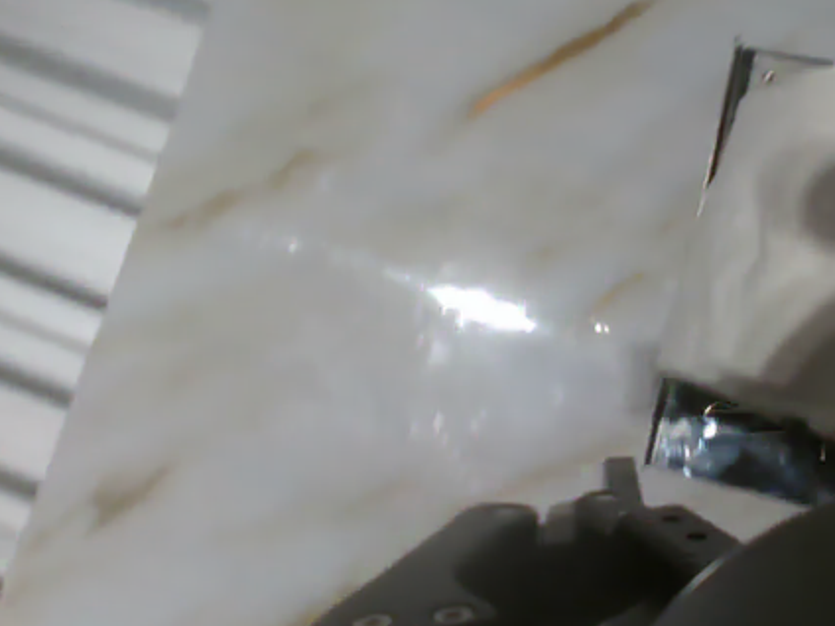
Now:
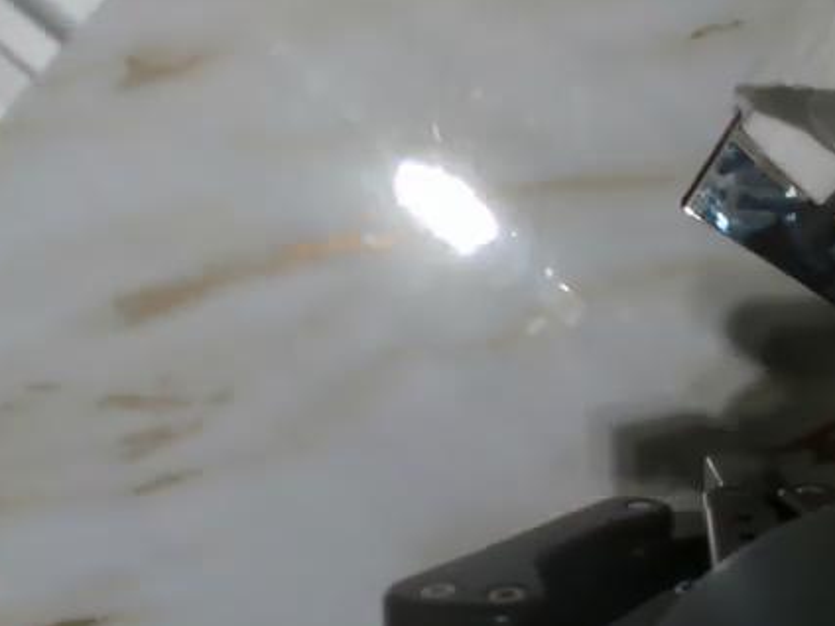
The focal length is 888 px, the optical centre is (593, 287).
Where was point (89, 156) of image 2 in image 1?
[93, 603]
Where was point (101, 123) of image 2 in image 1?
[93, 569]
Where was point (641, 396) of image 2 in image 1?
out of view
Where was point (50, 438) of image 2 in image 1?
out of view
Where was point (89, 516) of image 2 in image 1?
out of view
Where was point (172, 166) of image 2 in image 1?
[167, 588]
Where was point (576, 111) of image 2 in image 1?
[516, 409]
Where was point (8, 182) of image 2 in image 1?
out of view
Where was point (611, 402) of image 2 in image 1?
out of view
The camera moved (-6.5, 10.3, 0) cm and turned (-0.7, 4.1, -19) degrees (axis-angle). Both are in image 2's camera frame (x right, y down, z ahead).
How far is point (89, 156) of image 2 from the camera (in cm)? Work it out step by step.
In image 1: (93, 603)
Lens distortion: small
With the camera's turn undone = (93, 603) rotated by (0.7, -4.1, 19) degrees = (-71, 407)
Disparity in y = 407 - 156 = 251 px
Pixels from centre = 407 - 287 = 120 px
Depth = (focal length * move down - pixels from centre * move ahead) / disparity = (888 * 10.3 - 120 * 0) / 251 = (9146.4 - 0) / 251 = 9146.4 / 251 = 36.4 cm
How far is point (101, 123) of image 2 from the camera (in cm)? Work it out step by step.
In image 1: (93, 569)
Lens distortion: small
With the camera's turn undone = (93, 569) rotated by (0.7, -4.1, 19) degrees = (-59, 374)
Disparity in y = 374 - 123 = 251 px
Pixels from centre = 374 - 287 = 87 px
Depth = (focal length * move down - pixels from centre * move ahead) / disparity = (888 * 10.3 - 87 * 0) / 251 = (9146.4 - 0) / 251 = 9146.4 / 251 = 36.4 cm
